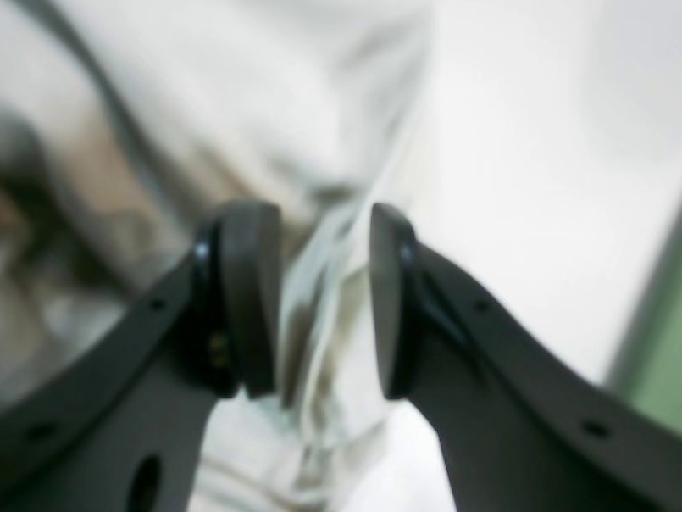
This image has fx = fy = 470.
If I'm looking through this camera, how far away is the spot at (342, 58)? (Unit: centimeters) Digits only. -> 17.5
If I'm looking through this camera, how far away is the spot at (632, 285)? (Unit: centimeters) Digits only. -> 23.1
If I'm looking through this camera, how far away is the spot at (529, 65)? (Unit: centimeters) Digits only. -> 20.8
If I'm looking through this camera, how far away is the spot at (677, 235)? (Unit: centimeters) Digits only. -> 23.8
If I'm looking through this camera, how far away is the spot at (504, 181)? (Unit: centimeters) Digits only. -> 20.5
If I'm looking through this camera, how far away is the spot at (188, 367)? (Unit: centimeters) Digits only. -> 8.5
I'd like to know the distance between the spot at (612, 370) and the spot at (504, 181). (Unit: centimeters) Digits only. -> 10.9
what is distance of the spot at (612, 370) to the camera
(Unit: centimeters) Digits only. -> 22.8
